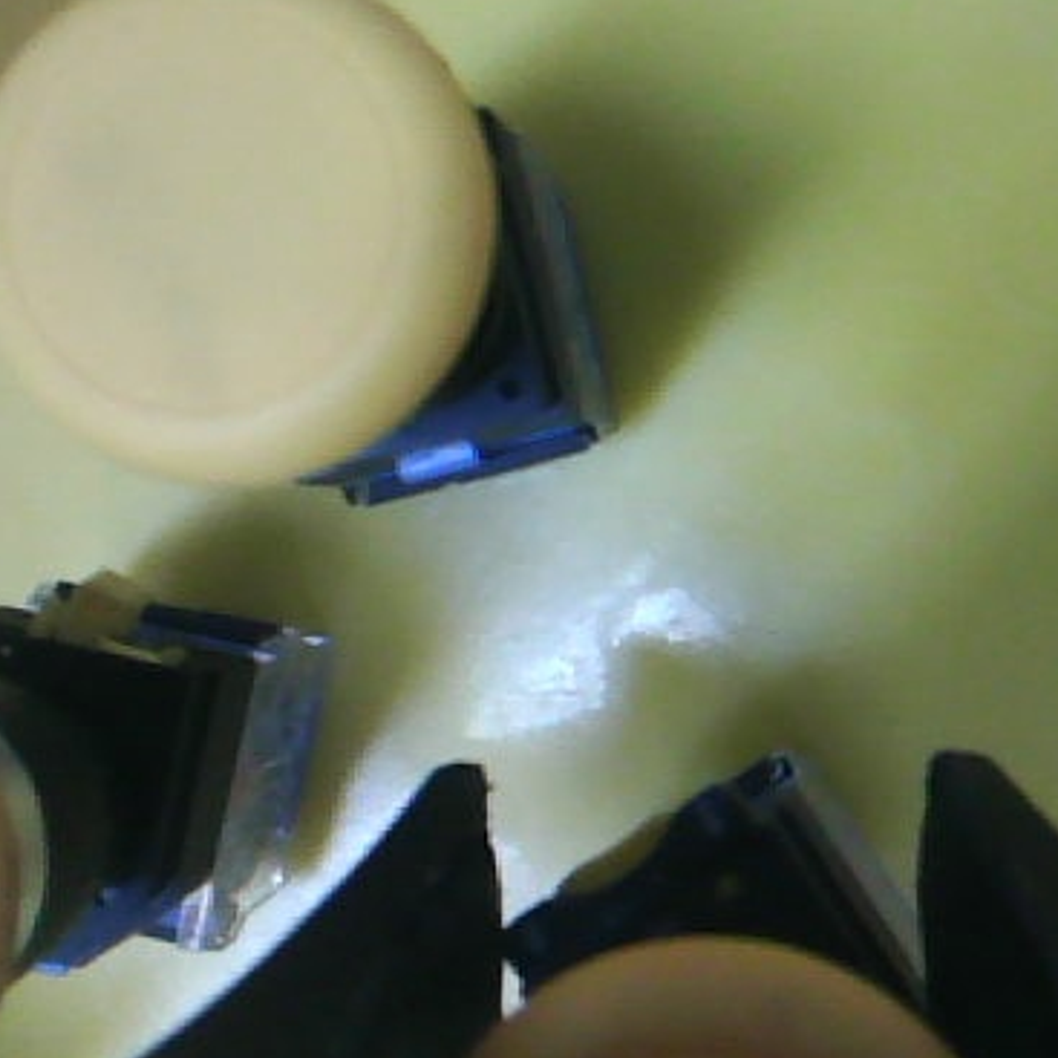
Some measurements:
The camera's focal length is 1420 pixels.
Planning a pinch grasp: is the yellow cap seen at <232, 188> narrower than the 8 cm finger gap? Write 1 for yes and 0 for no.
1

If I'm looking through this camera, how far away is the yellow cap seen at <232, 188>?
10.1 cm

